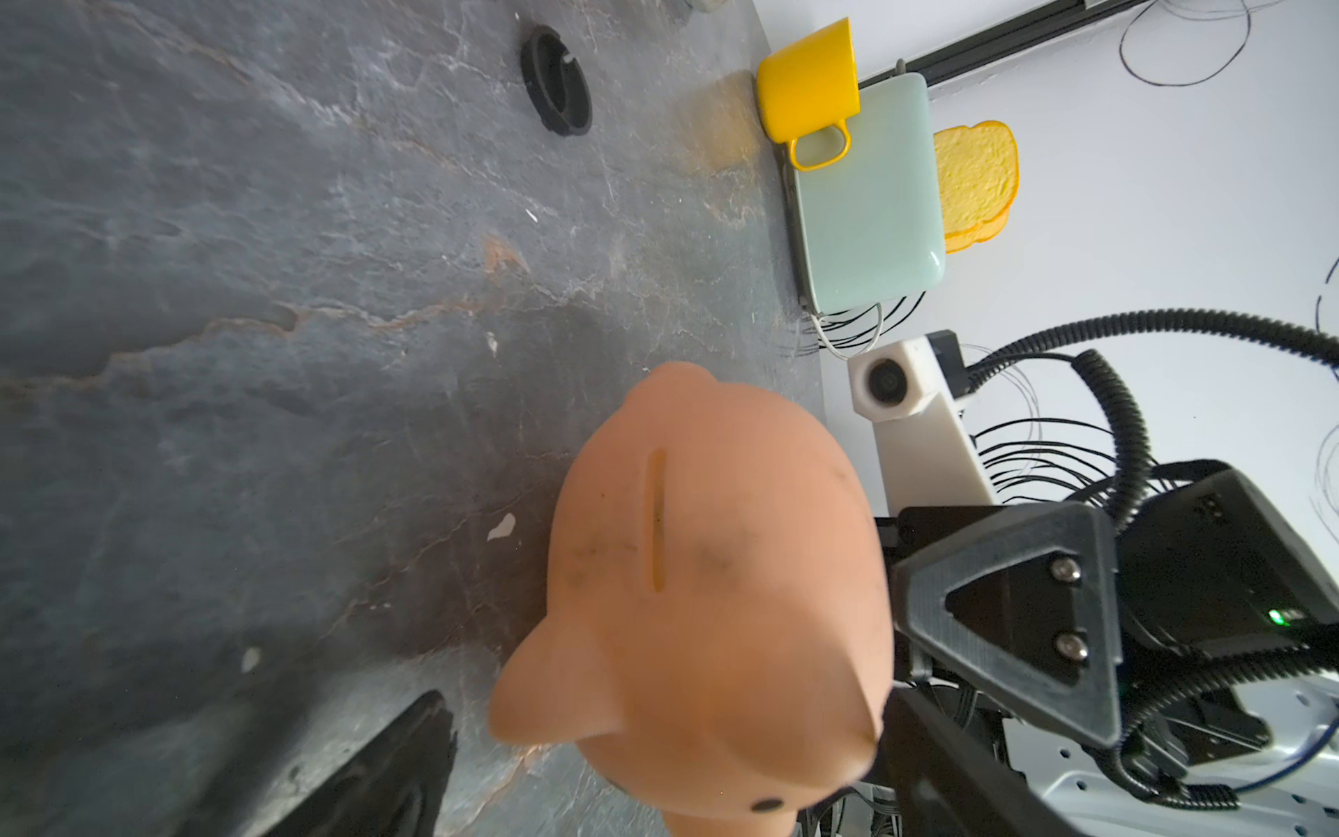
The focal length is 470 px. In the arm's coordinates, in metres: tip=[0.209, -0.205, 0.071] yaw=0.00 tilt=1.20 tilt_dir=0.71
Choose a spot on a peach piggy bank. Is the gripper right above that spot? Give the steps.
Peach piggy bank: at (704, 658)
Spot straight below the gripper: (665, 687)
Gap right in the image ≈ 0.002 m
Gap up in the image ≈ 0.005 m
Image right, in the arm's axes = (cos(yaw), sin(yaw)) = (cos(0.00), sin(0.00)) = (1.000, 0.000)
Image up, in the arm's axes = (-sin(yaw), cos(yaw)) = (0.000, 1.000)
Move = gap right × image right + gap up × image up = 0.002 × (1.000, 0.000) + 0.005 × (0.000, 1.000) = (0.002, 0.005) m
Target = tip + move = (0.209, -0.205) + (0.002, 0.005) = (0.211, -0.200) m
Length of the move = √(0.002² + 0.005²) = 0.005 m
Lined up (within 0.02 m)? 0.005 < 0.02, so yes
